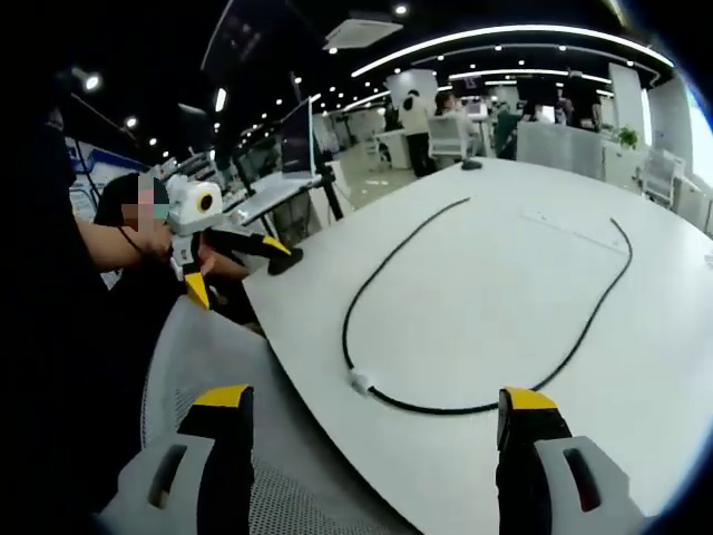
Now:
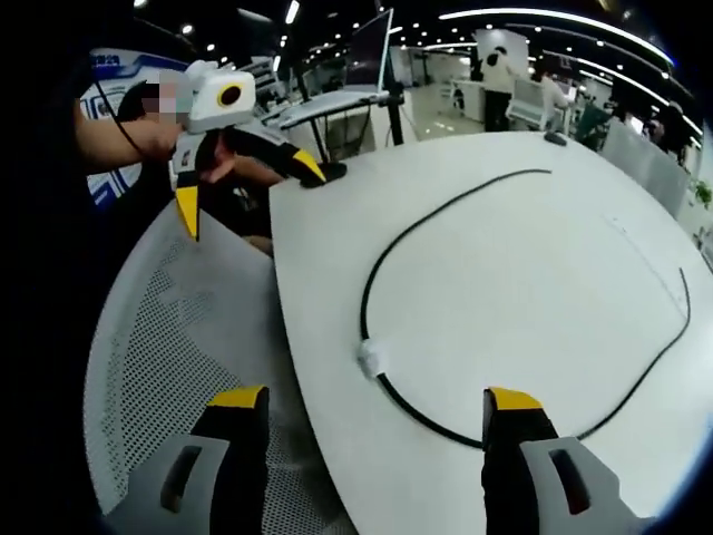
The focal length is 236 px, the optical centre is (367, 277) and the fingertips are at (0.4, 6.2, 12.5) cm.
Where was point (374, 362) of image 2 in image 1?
[363, 380]
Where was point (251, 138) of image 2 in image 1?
[227, 235]
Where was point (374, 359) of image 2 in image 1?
[363, 378]
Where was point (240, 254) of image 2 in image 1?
[239, 337]
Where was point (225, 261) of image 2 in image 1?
[230, 343]
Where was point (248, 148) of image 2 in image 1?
[227, 243]
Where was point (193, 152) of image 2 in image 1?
[188, 250]
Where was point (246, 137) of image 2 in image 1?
[223, 234]
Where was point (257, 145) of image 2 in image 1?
[233, 239]
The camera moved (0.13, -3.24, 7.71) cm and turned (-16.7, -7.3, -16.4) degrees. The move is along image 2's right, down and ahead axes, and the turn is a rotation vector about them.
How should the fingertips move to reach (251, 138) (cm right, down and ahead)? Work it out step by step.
Same point in image 1: (227, 235)
Lens distortion: too large to triangulate
Estimated depth ≈ 20.3 cm
Right of the camera ≈ -12.7 cm
Down from the camera ≈ -15.1 cm
Offset = (right, down, depth) - fingertips = (-12.7, -15.1, 20.3) - (0.4, 6.2, 12.5) = (-13.1, -21.3, 7.8) cm
Would the fingertips close on that exact spot? no
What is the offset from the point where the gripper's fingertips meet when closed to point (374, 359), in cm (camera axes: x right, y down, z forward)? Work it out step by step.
Same point in image 1: (363, 378)
Lens distortion: too large to triangulate
Estimated depth ≈ 19.4 cm
Right of the camera ≈ 0.7 cm
Down from the camera ≈ 7.1 cm
Offset = (right, down, depth) - fingertips = (0.7, 7.1, 19.4) - (0.4, 6.2, 12.5) = (0.3, 0.9, 6.9) cm
Would the fingertips close on that exact spot? no
